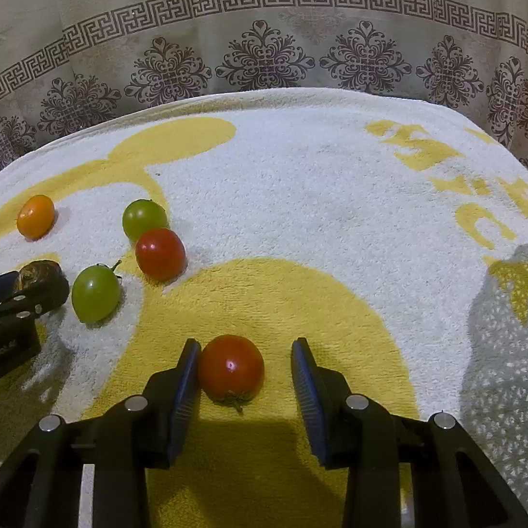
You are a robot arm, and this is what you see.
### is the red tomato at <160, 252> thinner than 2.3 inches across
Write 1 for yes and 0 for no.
1

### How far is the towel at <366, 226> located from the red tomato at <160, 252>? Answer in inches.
4.7 inches

